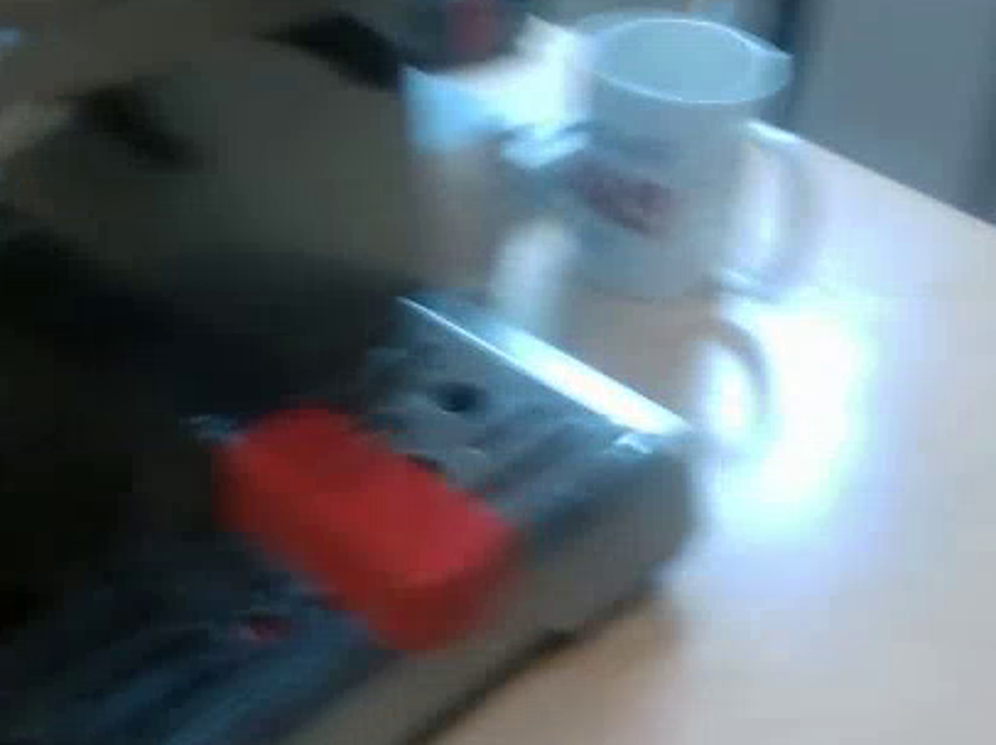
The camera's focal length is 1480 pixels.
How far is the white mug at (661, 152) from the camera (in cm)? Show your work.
True span ≈ 12.7 cm
Edges: (661, 15), (661, 297)
Span in pixels = 297 − 15 = 282 px
Distance = focal length × true span ÷ span in pixels = 1480 × 12.7 ÷ 282 = 66.7 cm
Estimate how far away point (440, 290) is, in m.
0.529
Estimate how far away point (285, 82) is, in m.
0.422
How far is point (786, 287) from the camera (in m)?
0.666
